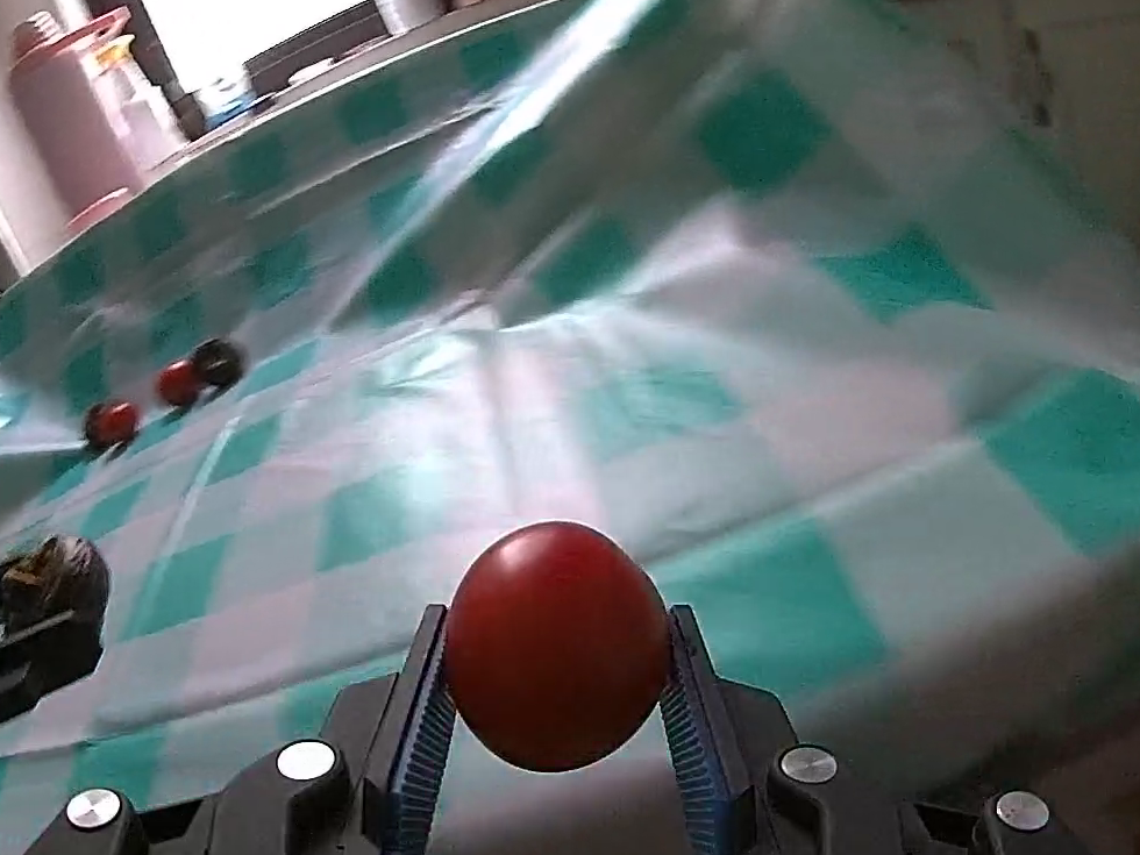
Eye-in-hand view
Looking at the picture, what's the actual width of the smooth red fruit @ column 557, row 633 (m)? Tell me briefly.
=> Roughly 0.036 metres.
